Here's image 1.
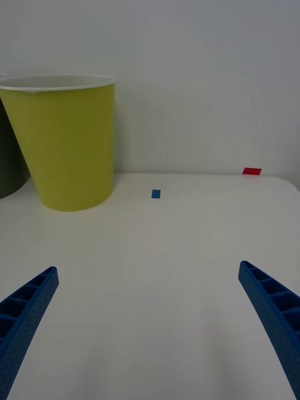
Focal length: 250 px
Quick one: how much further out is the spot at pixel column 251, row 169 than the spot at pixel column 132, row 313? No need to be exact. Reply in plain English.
Around 32 centimeters, I think.
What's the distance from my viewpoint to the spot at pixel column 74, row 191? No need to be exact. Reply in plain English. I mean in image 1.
Close to 47 centimeters.
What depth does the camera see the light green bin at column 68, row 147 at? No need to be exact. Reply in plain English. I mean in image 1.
Its depth is about 42 centimeters.
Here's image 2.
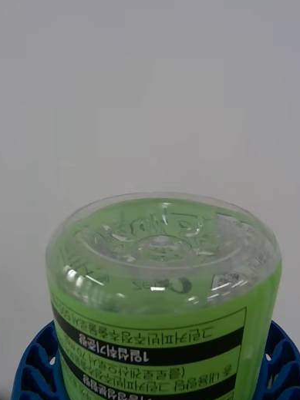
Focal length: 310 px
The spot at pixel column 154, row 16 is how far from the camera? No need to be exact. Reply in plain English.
Maybe 23 centimeters.
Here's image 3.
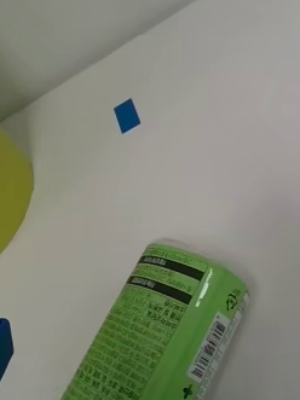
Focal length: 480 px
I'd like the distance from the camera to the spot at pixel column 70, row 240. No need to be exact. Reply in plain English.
Maybe 38 centimeters.
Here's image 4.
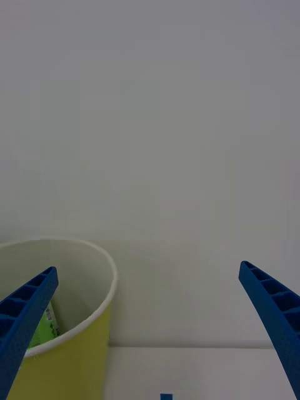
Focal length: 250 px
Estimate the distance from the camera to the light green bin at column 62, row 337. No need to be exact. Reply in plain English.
The camera is 22 centimeters from the light green bin at column 62, row 337.
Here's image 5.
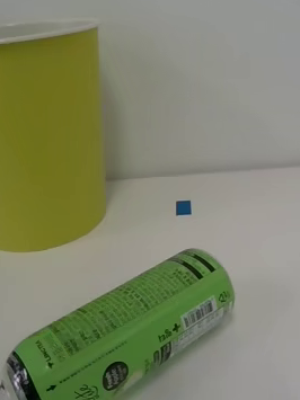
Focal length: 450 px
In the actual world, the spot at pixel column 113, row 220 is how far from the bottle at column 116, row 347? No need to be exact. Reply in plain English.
27 centimeters
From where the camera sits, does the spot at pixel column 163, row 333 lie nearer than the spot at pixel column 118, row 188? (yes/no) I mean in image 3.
yes
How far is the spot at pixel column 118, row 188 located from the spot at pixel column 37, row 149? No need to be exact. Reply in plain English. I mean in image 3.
~12 centimeters
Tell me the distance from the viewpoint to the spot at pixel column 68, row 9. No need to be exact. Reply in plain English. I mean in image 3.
46 centimeters, roughly.
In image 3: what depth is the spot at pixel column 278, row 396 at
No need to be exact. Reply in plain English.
It's about 24 centimeters away.
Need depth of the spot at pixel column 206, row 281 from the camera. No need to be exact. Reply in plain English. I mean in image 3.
It's 23 centimeters away.
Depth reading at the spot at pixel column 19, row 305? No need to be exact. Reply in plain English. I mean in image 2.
Roughly 28 centimeters from the viewpoint.
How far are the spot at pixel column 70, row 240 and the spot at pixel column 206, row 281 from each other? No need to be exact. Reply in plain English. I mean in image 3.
They're about 17 centimeters apart.
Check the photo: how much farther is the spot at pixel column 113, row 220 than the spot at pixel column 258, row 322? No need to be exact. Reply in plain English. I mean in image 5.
The spot at pixel column 113, row 220 is 18 centimeters farther back.
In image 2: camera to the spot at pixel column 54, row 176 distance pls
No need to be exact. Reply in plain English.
Roughly 26 centimeters.
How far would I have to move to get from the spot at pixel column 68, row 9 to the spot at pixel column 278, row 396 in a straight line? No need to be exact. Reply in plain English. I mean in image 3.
Approximately 38 centimeters.
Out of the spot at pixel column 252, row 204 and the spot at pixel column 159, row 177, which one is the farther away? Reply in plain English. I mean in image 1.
The spot at pixel column 159, row 177, I'd say.
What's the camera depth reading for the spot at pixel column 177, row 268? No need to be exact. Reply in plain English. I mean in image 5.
34 centimeters from the camera.
